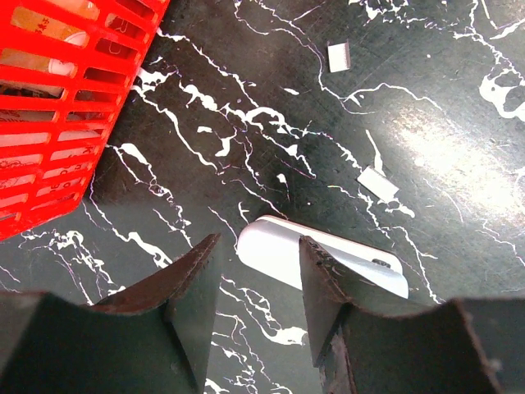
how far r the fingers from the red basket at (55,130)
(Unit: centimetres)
14.3 centimetres
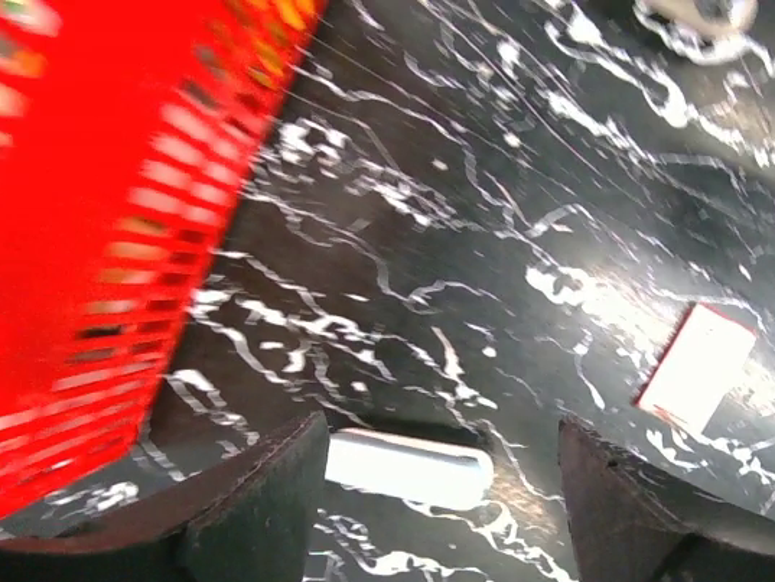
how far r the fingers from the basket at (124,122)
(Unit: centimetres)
21.5 centimetres
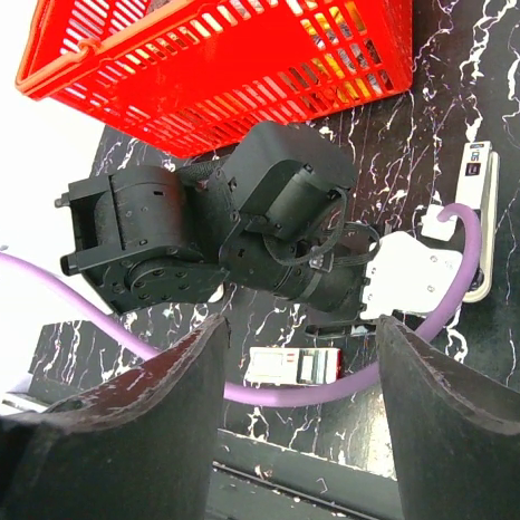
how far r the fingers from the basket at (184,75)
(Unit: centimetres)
43.4 centimetres
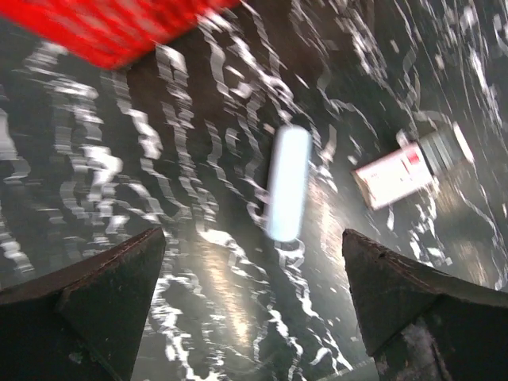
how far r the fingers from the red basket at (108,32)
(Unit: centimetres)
22.1 centimetres
